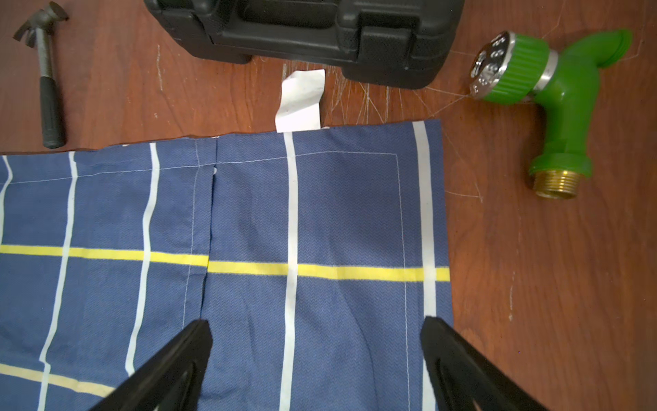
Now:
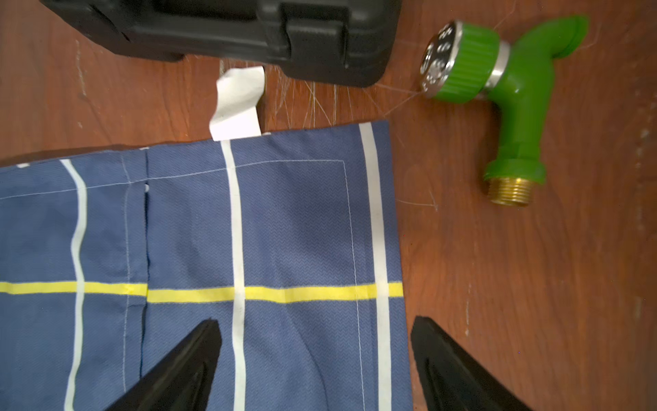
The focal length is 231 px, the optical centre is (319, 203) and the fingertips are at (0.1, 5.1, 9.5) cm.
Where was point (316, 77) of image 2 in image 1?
[375, 78]
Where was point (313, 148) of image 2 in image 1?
[368, 142]
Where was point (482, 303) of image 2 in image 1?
[526, 291]
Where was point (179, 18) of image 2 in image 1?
[261, 25]
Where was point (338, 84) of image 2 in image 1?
[391, 86]
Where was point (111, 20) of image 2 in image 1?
[204, 26]
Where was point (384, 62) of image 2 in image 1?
[439, 66]
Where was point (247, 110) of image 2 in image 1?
[310, 107]
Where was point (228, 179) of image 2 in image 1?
[287, 167]
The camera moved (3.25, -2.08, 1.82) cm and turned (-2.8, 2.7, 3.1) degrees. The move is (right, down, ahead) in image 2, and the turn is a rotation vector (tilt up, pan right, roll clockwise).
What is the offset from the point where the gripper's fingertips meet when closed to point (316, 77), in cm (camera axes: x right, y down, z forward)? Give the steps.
Same point in image 1: (375, 78)
Lens distortion: small
Corrected for the turn = (375, 78) rotated by (2.8, -2.7, -3.1) degrees = (358, 62)
Parallax in x = 358 − 316 = 42 px
Pixels from centre = 358 − 319 = 39 px
Depth = (focal length × move right − pixels from centre × move ahead) ÷ parallax = (231 × 3.25 − 39 × 1.82) ÷ 42 = (750.75 − 70.98) ÷ 42 = 679.77 ÷ 42 = 16.2 cm
Right of the camera ≈ -0.2 cm
Down from the camera ≈ -8.2 cm
Offset = (right, down, depth) − fingertips = (-0.2, -8.2, 16.2) − (0.1, 5.1, 9.5) = (-0.3, -13.3, 6.7) cm
Between the fingers? no
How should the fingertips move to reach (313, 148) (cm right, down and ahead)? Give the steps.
Same point in image 1: (368, 142)
Lens distortion: small
Corrected for the turn = (368, 142) rotated by (2.8, -2.7, -3.1) degrees = (354, 128)
Parallax in x = 354 − 313 = 41 px
Pixels from centre = 354 − 319 = 35 px
Depth = (focal length × move right − pixels from centre × move ahead) ÷ parallax = (231 × 3.25 − 35 × 1.82) ÷ 41 = (750.75 − 63.7) ÷ 41 = 687.05 ÷ 41 = 16.8 cm
Right of the camera ≈ -0.5 cm
Down from the camera ≈ -3.7 cm
Offset = (right, down, depth) − fingertips = (-0.5, -3.7, 16.8) − (0.1, 5.1, 9.5) = (-0.6, -8.8, 7.3) cm
Between the fingers? no
